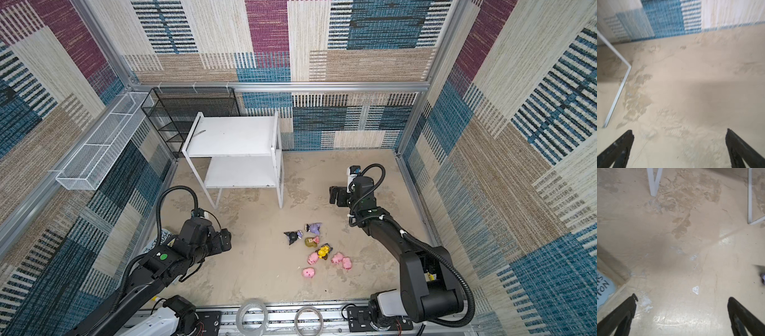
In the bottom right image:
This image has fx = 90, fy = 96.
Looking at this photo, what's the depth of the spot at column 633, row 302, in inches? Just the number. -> 3.7
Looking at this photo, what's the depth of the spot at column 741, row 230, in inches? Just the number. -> 10.6
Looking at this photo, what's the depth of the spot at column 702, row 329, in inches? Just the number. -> 8.2
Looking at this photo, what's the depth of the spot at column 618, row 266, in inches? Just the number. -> 7.8
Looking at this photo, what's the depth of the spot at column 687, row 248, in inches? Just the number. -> 9.1
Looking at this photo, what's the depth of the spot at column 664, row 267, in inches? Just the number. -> 8.5
